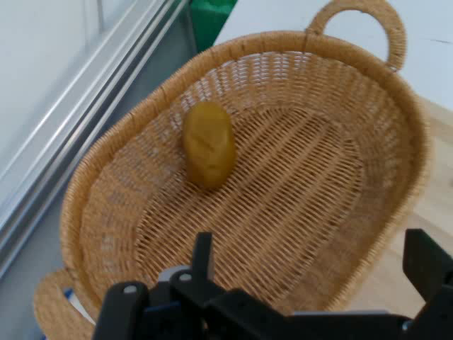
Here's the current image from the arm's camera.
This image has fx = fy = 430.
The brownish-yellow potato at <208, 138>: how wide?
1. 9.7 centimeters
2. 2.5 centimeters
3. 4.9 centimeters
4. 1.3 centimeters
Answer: 3
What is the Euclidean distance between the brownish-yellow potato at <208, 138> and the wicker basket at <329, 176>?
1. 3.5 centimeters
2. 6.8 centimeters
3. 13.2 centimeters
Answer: 3
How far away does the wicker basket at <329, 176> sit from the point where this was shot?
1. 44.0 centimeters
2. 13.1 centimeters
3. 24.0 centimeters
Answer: 1
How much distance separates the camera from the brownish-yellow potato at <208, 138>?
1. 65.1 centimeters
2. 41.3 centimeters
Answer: 2
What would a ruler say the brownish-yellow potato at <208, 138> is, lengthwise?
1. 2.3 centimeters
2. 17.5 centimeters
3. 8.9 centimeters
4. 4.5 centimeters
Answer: 3
